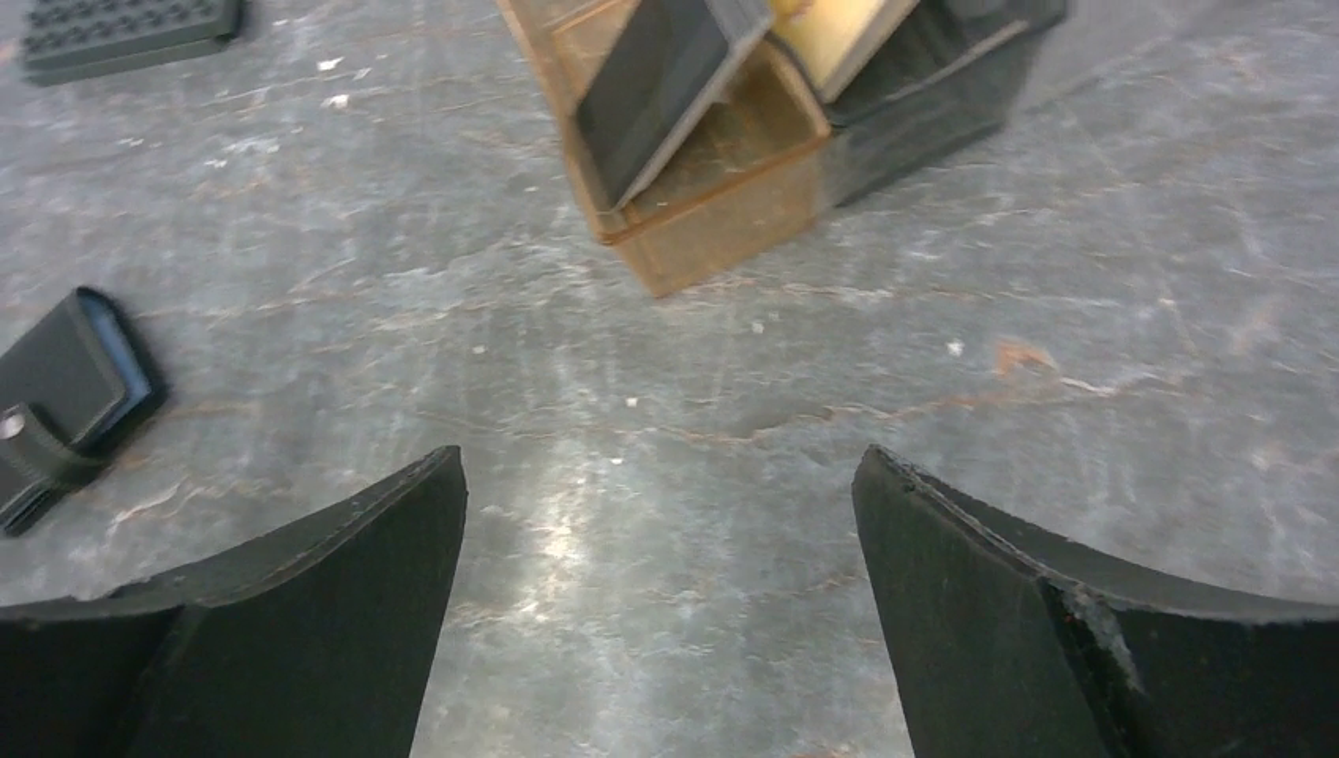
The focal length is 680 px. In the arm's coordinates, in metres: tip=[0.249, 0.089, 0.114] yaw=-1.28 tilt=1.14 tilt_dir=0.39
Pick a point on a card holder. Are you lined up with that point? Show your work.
Card holder: pixel (56, 403)
Spot straight below the gripper: (725, 496)
Error right in the image ≈ -0.303 m
Error up in the image ≈ 0.046 m
Image right, in the arm's axes = (cos(yaw), sin(yaw)) = (cos(-1.28), sin(-1.28)) = (0.287, -0.958)
Image up, in the arm's axes = (-sin(yaw), cos(yaw)) = (0.958, 0.287)
Move = error right × image right + error up × image up = -0.303 × (0.287, -0.958) + 0.046 × (0.958, 0.287) = (-0.043, 0.303) m
New position = tip + move = (0.249, 0.089) + (-0.043, 0.303) = (0.206, 0.392) m
Distance to move = √((-0.043)² + 0.303²) = 0.306 m
Lined up (within 0.02 m)? 0.306 ≥ 0.02, so no
